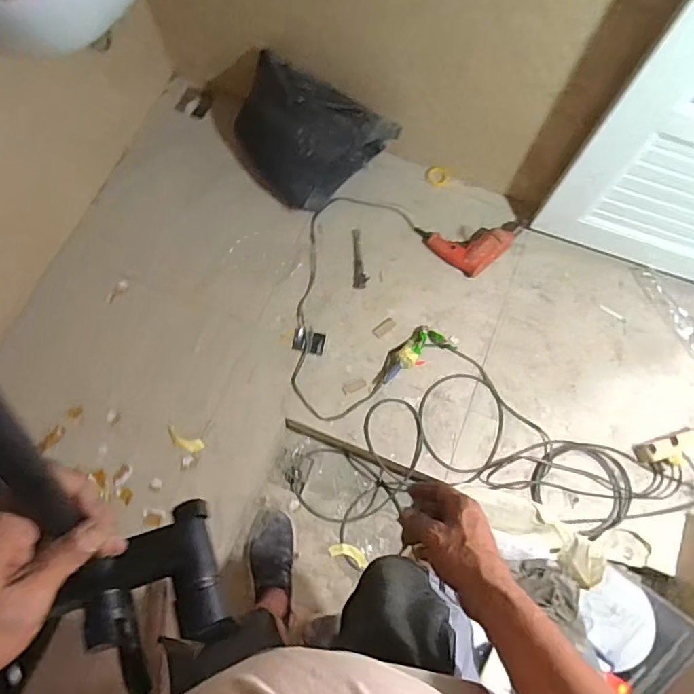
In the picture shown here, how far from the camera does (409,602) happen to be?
658 mm

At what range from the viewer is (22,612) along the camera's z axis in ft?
0.97

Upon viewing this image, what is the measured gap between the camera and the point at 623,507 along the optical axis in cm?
120.7

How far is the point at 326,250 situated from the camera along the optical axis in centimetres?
142.5

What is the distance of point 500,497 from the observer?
1149 millimetres

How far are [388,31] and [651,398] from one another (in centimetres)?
113.2

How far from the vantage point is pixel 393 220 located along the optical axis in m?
1.45

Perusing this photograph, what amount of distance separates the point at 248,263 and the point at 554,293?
0.84 metres

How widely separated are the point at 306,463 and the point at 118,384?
0.53m

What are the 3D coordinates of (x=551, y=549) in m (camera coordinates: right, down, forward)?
(0.458, 0.454, 1.138)

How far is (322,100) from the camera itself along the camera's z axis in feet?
4.29

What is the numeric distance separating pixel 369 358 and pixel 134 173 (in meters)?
0.91

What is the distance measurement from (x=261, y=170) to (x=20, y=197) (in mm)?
628

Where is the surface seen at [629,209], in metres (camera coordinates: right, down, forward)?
(0.682, -0.333, 1.230)

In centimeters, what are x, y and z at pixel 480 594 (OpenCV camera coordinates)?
(11.5, 21.4, 43.9)

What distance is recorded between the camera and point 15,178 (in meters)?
1.21

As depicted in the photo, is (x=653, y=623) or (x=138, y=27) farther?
(x=138, y=27)

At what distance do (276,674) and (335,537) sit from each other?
101.5 centimetres

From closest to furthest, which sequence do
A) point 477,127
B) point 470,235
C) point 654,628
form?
1. point 654,628
2. point 477,127
3. point 470,235

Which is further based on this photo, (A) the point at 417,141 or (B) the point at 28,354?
(A) the point at 417,141

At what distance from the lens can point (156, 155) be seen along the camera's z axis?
5.120 ft

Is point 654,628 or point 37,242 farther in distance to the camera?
point 37,242

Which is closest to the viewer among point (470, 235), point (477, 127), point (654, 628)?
point (654, 628)
